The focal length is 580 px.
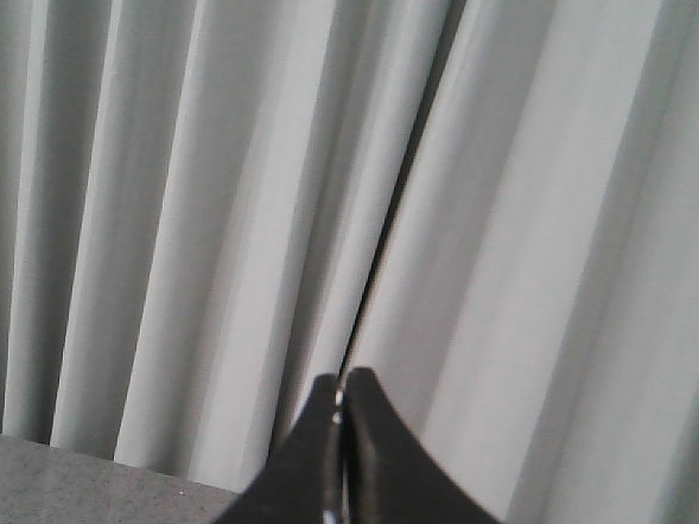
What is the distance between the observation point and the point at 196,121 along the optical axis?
0.647m

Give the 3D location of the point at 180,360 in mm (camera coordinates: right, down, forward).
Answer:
(-210, 123, 728)

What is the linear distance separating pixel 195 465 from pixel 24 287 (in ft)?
0.994

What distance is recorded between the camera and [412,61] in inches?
24.74

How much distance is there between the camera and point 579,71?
635mm

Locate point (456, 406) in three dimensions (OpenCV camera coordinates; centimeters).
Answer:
(13.1, 17.7, 72.6)

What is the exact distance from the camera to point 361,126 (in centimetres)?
67.4

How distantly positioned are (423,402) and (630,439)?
240mm

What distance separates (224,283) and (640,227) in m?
0.486

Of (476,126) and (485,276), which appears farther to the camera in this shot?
(485,276)

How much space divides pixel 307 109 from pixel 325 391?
57.2 centimetres

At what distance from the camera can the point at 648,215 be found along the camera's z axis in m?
0.664

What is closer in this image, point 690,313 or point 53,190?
point 690,313

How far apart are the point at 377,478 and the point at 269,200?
611mm

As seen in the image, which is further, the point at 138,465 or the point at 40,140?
the point at 138,465

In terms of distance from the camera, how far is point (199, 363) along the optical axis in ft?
2.424

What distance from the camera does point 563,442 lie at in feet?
2.363

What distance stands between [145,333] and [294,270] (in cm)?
19.3

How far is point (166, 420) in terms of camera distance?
73.8 centimetres

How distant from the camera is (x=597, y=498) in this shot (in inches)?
28.12

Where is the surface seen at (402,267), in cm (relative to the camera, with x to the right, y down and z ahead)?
(6.1, 0.6, 66.3)
